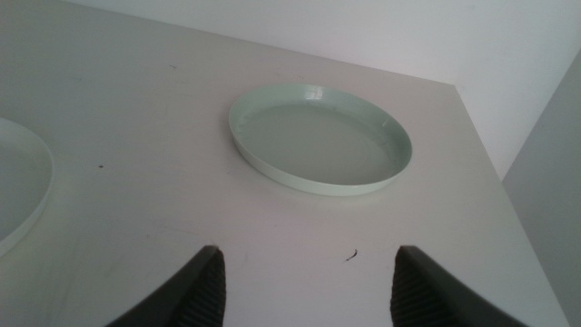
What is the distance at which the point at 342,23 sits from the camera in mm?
586

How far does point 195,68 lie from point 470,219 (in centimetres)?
35.7

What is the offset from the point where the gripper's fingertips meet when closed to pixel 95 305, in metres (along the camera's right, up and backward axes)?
(-0.115, -0.048, -0.117)

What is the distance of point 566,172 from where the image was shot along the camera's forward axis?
22.19 inches

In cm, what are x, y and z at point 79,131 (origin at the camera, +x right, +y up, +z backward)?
(-18.3, 3.1, -36.9)

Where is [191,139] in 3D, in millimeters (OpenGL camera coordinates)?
(-88, 25, -388)

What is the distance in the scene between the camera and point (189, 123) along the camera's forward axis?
1.344 feet

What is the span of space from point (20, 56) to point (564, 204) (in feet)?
2.312

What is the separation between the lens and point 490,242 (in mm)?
339

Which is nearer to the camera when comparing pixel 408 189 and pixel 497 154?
pixel 408 189

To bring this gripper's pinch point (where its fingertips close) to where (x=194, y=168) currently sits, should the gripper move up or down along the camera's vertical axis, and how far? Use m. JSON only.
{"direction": "up", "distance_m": 0.030}

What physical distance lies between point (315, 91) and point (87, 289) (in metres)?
0.327

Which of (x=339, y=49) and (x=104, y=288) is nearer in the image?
(x=104, y=288)

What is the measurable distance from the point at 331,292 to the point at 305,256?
3.3 cm

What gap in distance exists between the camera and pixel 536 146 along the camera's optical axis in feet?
2.085

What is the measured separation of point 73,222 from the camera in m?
0.282

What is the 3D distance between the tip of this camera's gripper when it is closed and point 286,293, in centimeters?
15.4

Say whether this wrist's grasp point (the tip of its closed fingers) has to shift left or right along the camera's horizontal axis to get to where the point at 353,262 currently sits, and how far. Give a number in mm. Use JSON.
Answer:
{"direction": "right", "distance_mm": 43}

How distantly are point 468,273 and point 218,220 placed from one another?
191 millimetres

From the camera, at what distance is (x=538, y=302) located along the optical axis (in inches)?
11.53

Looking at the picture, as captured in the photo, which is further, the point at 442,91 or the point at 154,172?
the point at 442,91

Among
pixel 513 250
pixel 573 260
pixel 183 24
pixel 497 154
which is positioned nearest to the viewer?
pixel 513 250

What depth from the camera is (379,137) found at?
44.4 centimetres

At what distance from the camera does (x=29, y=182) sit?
30.5 centimetres

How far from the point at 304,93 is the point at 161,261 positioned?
280mm

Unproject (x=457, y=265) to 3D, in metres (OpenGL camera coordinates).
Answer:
(0.130, -0.075, -0.310)

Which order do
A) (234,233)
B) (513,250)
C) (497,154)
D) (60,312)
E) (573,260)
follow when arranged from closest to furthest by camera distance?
1. (60,312)
2. (234,233)
3. (513,250)
4. (573,260)
5. (497,154)
